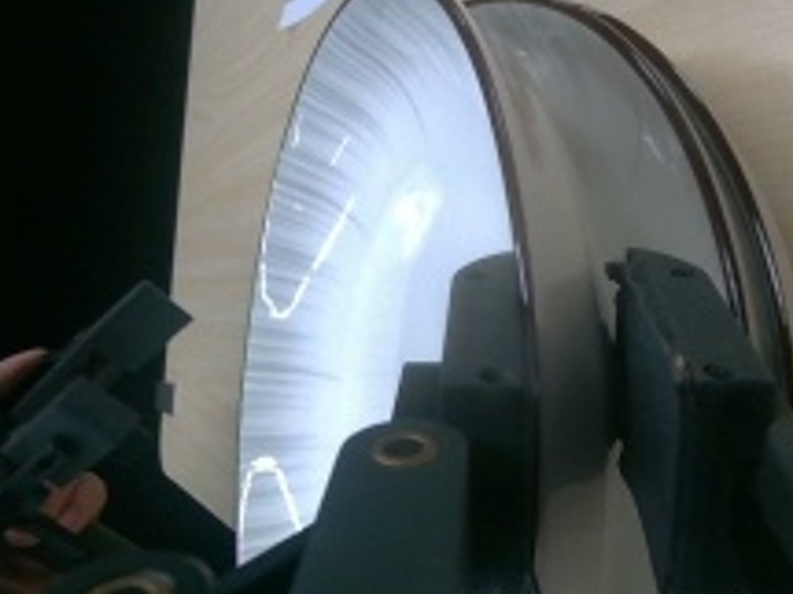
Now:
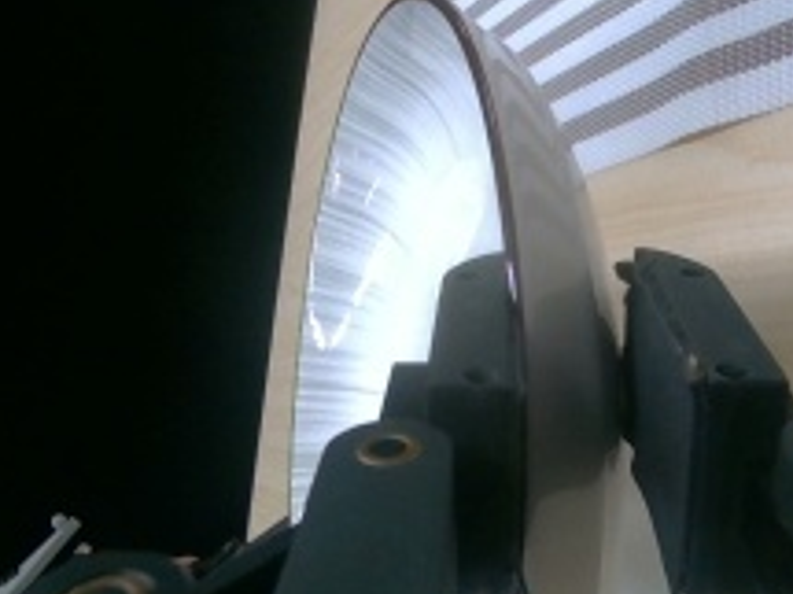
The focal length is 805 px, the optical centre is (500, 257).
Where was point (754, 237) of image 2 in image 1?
out of view
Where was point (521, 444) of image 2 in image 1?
on the gripper
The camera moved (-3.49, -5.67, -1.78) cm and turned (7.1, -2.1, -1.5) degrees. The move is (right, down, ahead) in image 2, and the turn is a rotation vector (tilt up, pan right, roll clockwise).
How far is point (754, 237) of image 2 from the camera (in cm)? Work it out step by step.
Same point in image 1: out of view, so can't triangulate
Depth by eye: about 23.0 cm
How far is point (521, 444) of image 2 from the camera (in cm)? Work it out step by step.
Same point in image 1: it moves with the camera, so can't triangulate
Depth by eye: about 7.8 cm
